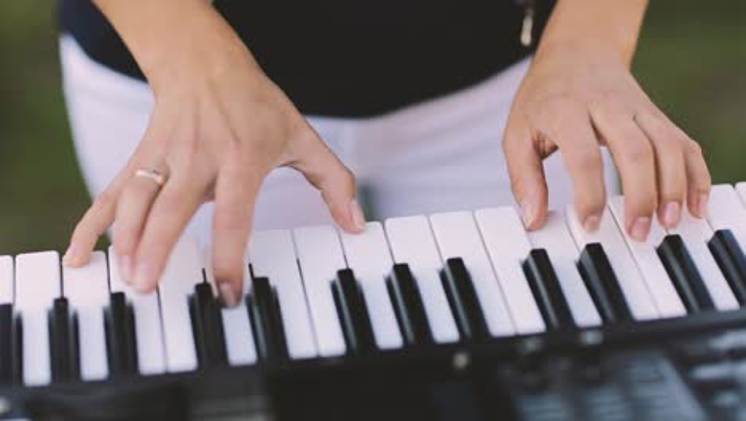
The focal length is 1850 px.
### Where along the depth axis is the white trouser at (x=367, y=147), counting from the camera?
1290 mm

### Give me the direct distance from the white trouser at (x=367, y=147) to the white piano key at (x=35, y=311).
341 mm

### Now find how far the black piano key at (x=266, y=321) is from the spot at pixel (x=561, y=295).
164 mm

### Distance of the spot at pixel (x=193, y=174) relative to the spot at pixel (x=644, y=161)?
256 mm

